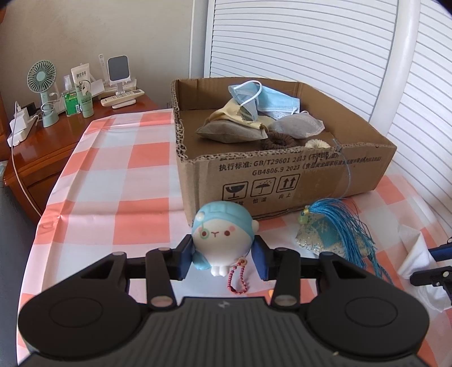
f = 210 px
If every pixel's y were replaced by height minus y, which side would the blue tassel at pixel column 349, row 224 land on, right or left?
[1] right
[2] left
1
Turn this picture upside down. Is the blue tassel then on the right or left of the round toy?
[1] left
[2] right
1
